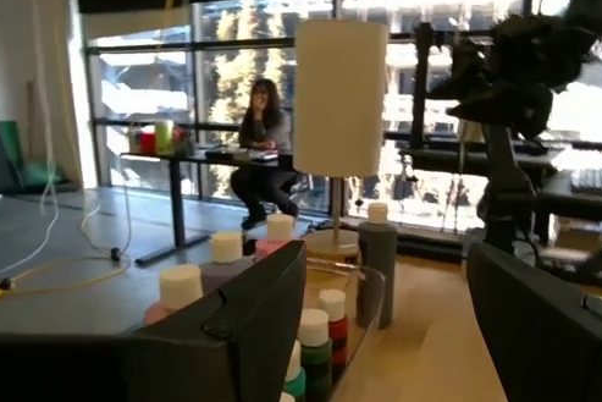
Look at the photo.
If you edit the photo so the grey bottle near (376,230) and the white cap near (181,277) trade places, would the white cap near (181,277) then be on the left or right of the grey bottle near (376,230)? right
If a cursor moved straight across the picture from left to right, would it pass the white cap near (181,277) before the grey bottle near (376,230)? yes
